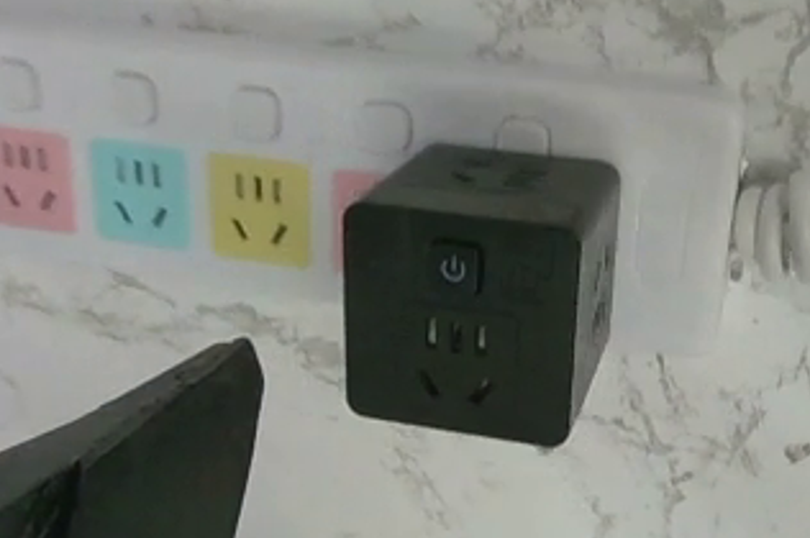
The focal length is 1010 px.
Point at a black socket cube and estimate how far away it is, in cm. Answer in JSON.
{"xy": [483, 249], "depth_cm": 23.6}
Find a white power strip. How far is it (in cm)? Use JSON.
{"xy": [198, 154], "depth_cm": 31.2}
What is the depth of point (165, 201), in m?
0.320
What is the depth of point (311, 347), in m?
0.360
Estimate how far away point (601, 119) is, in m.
0.282
